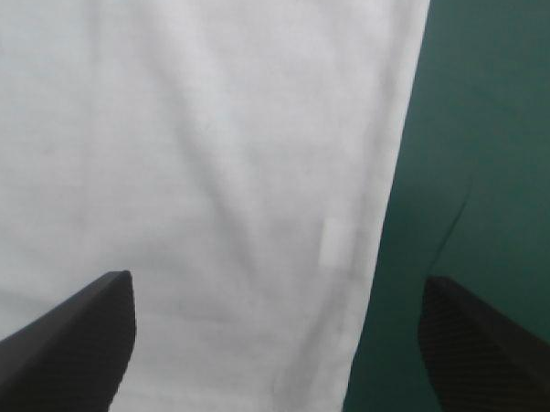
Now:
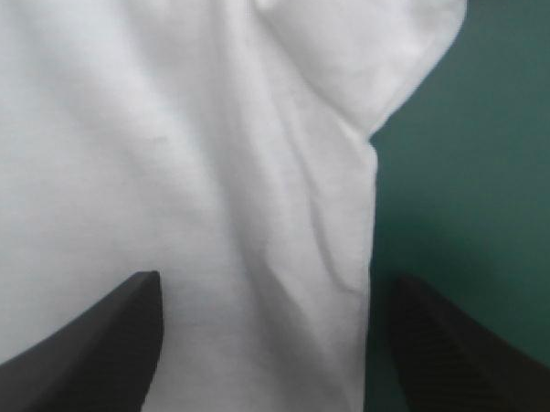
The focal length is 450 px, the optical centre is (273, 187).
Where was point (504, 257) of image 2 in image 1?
out of view
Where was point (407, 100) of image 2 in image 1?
out of view
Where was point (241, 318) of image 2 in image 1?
out of view
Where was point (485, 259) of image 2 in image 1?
out of view
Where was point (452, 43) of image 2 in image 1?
out of view
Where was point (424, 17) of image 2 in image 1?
out of view
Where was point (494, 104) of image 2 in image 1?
out of view
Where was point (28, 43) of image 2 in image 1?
out of view
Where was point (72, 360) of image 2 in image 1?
on the gripper
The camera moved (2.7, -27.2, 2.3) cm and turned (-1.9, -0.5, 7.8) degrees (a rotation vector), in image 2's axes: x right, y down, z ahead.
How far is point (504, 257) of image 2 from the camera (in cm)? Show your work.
Same point in image 1: out of view, so can't triangulate
Depth ≈ 12.2 cm
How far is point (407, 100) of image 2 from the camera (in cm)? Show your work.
Same point in image 1: out of view, so can't triangulate
Depth ≈ 11.7 cm
